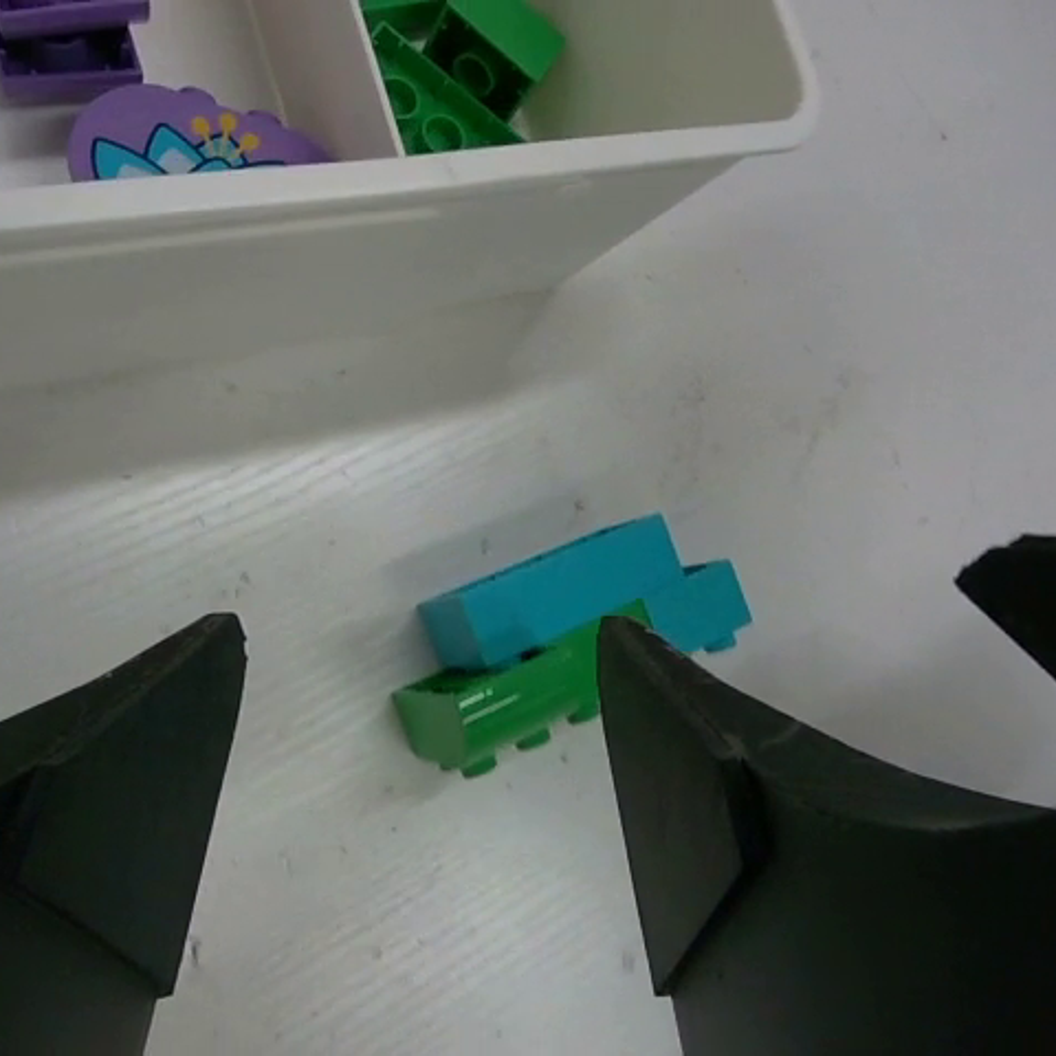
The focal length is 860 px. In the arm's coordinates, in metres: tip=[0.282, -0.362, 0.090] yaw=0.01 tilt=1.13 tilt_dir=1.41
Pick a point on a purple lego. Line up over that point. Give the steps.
Purple lego: at (144, 130)
Going straight down, the gripper lands at: (334, 664)
Error right in the image: about -0.056 m
Error up in the image: about 0.115 m
Image right, in the arm's axes = (cos(yaw), sin(yaw)) = (cos(0.01), sin(0.01)) = (1.000, 0.010)
Image up, in the arm's axes = (-sin(yaw), cos(yaw)) = (-0.010, 1.000)
Move = error right * image right + error up * image up = -0.056 * (1.000, 0.010) + 0.115 * (-0.010, 1.000) = (-0.057, 0.114) m
Goal = tip + move = (0.282, -0.362) + (-0.057, 0.114) = (0.225, -0.248) m
Distance to move = sqrt((-0.057)^2 + 0.114^2) = 0.127 m
Lined up to begin with (within 0.02 m)? 0.127 >= 0.02, so no
